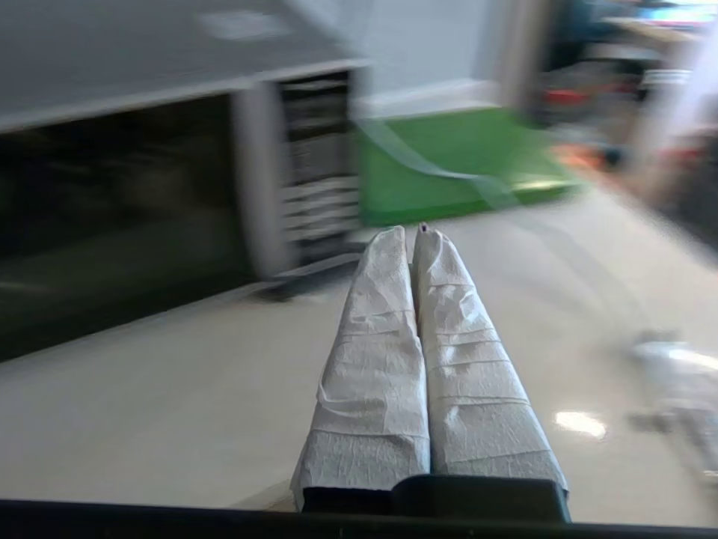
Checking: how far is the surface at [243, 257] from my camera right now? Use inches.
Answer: 22
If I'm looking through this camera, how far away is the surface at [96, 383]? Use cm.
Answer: 53
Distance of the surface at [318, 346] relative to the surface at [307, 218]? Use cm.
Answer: 15
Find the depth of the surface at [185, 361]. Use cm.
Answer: 55
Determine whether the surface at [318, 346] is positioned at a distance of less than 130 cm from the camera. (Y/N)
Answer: Y.
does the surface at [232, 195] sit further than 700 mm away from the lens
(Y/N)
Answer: N.
